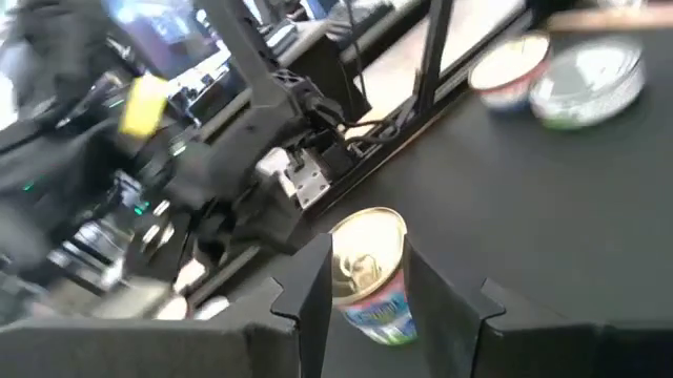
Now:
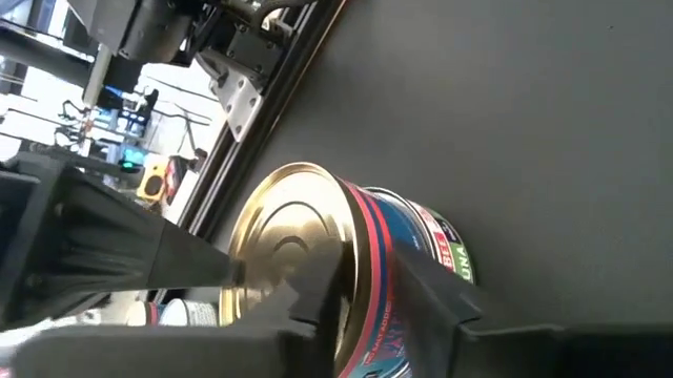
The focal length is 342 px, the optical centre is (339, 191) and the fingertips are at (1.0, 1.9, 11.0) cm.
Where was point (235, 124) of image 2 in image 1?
[303, 197]
